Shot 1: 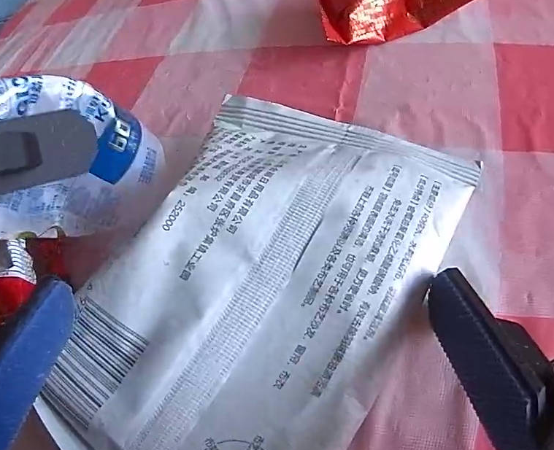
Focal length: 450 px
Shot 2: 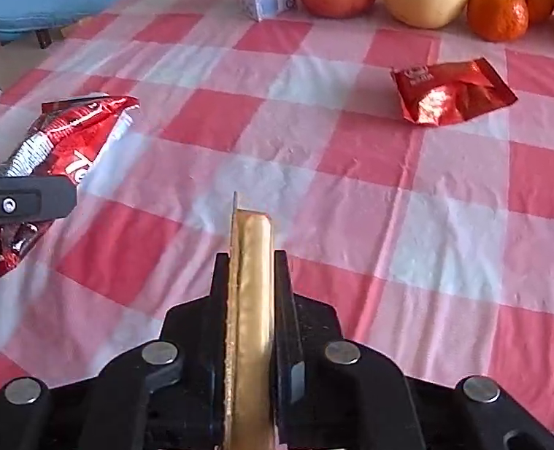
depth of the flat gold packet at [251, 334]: 9.4 centimetres
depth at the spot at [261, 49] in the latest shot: 33.7 centimetres
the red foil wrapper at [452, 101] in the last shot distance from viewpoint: 25.7 centimetres
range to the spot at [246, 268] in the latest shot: 10.4 centimetres
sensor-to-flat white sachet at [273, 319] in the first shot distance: 12.2 centimetres
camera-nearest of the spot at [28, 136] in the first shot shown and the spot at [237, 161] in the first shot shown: the spot at [28, 136] in the first shot shown
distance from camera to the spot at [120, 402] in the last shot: 6.7 centimetres
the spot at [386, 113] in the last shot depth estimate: 27.4 centimetres
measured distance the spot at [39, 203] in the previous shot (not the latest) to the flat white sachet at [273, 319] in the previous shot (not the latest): 7.8 centimetres
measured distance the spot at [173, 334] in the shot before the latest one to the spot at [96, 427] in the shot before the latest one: 3.9 centimetres
